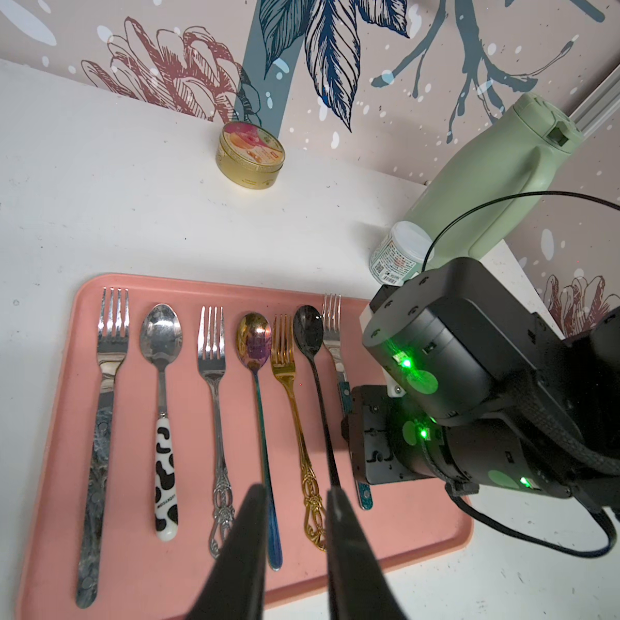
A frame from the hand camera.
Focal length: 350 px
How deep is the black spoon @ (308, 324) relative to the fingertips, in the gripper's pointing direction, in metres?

Looks like 0.278 m.

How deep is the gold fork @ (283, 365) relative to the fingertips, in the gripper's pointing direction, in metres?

Looks like 0.240 m.

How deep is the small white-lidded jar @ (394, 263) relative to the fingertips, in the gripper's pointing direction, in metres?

Looks like 0.398 m.

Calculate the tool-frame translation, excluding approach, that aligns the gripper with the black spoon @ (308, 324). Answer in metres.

To center the black spoon @ (308, 324) on the tool axis, the gripper moves 0.009 m to the right and 0.109 m down.

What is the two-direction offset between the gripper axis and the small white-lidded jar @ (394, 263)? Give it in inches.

Move 5.2 in to the right and 3.4 in down.

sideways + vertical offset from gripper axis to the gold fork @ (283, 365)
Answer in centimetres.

The alignment correction needed for the gold fork @ (283, 365) in the gripper frame is 1.7 cm to the left and 13.5 cm down.

